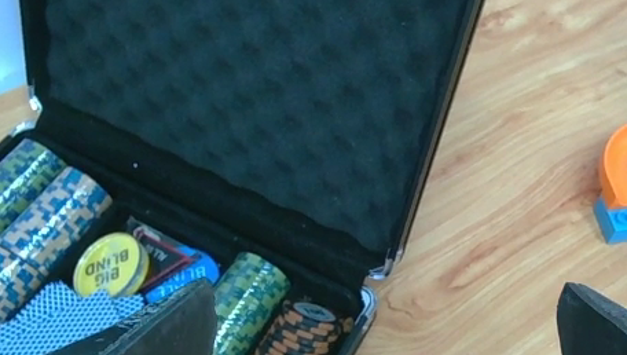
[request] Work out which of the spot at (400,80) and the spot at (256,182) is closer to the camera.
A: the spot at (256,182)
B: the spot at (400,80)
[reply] B
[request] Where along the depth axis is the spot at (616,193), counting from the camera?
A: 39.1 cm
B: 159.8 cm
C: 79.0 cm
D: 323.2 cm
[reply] A
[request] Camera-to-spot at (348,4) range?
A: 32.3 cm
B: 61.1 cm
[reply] A
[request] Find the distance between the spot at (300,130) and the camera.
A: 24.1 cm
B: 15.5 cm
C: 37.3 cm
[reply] C
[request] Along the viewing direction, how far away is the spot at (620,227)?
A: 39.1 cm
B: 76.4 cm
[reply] A
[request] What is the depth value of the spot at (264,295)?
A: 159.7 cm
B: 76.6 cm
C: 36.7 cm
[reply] C
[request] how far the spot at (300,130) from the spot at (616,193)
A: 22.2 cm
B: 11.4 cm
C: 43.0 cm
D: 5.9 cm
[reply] A
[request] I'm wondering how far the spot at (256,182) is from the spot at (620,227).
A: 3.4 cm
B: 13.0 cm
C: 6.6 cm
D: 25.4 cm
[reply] D
